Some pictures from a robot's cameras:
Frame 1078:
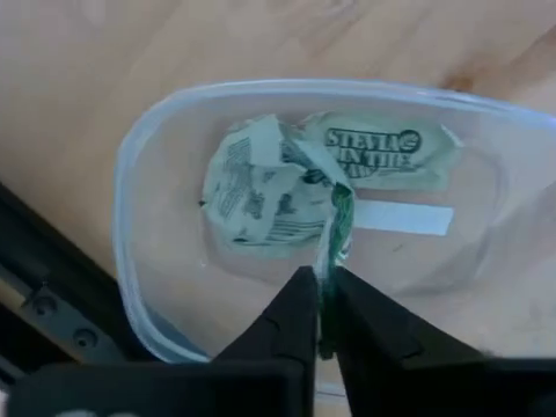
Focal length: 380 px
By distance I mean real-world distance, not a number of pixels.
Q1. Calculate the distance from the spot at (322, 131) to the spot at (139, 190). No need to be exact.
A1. 3 inches

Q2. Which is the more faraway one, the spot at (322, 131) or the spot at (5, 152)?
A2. the spot at (5, 152)

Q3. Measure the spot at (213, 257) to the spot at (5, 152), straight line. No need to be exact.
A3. 4 inches

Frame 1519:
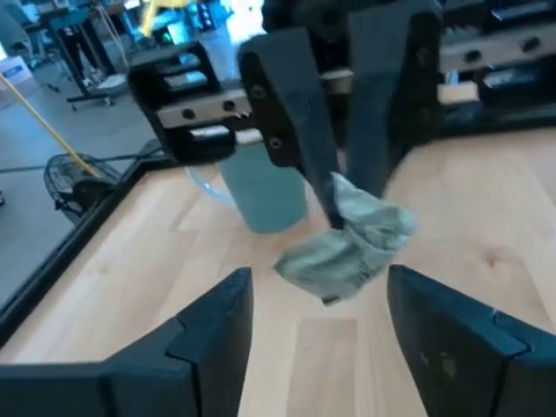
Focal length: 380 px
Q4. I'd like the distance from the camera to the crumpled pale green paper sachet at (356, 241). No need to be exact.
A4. 4 inches

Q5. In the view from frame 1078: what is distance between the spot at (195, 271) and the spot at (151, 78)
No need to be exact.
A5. 3 inches

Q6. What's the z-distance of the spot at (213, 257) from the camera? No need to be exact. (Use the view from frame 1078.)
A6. 6 inches

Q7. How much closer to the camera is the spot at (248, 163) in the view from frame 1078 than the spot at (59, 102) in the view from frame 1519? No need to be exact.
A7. 185 inches

